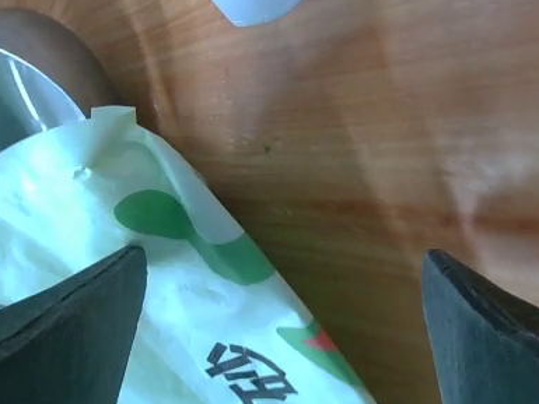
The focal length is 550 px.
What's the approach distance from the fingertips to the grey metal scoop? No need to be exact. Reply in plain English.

12 cm ahead.

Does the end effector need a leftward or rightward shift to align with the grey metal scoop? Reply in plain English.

The grey metal scoop? left.

